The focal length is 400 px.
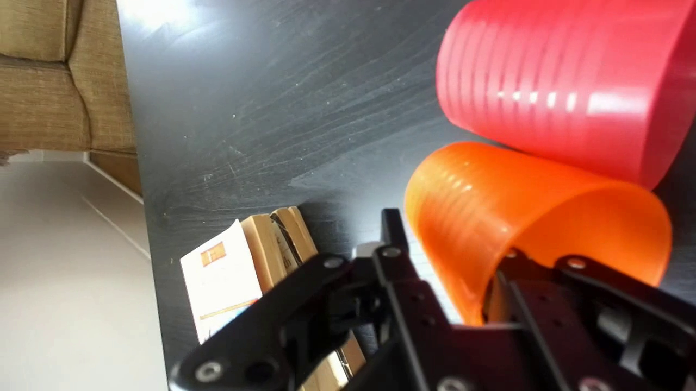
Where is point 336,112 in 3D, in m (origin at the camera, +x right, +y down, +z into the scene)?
(-0.010, -0.061, 0.284)

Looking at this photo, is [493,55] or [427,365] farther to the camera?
[493,55]

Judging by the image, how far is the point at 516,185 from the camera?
138mm

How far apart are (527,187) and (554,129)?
24 millimetres

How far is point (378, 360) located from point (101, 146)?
120.6 cm

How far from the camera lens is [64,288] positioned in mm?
972

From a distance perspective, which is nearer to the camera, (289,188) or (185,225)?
(289,188)

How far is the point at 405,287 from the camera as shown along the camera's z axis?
102 millimetres

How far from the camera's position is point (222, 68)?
36.8 centimetres

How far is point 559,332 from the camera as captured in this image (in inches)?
3.37

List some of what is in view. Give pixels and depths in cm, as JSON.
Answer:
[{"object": "pink cup", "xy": [532, 92], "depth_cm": 14.0}, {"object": "orange cup", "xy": [473, 201], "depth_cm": 14.6}, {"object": "bench", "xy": [283, 120], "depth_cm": 32.1}]

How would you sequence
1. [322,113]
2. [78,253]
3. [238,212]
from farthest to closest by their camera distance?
[78,253]
[238,212]
[322,113]

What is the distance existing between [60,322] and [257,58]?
0.852 m

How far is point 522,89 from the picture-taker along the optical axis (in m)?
0.143

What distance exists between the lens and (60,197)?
57.51 inches

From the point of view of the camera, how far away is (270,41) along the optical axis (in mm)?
323

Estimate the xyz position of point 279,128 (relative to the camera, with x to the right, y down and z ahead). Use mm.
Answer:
(-59, -56, 325)

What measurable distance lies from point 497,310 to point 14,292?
45.01 inches
